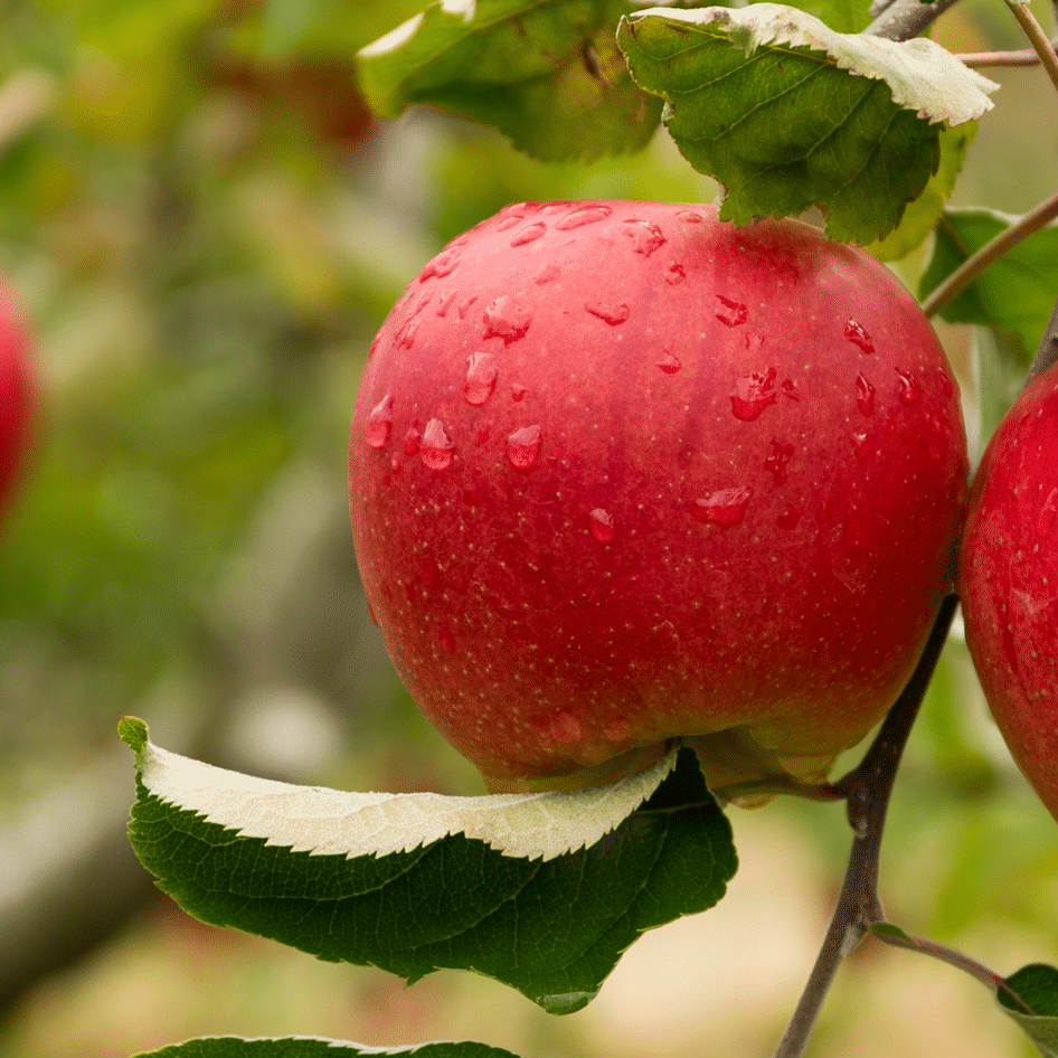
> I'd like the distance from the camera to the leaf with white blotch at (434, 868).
32.0 centimeters
